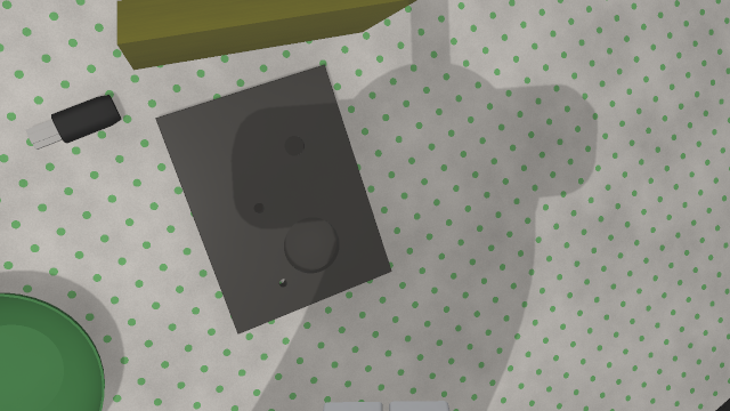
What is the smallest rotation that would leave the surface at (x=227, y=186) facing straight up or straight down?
0°.

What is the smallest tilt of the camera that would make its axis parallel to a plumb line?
17°.

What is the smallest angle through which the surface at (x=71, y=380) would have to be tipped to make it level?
35°.

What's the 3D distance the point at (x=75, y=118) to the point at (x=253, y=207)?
10.9 centimetres.

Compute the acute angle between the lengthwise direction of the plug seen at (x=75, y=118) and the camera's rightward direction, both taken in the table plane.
23°.

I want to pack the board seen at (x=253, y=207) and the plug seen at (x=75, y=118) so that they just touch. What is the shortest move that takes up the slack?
1.8 centimetres.

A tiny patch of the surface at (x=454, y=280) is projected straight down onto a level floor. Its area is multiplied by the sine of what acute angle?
90°.

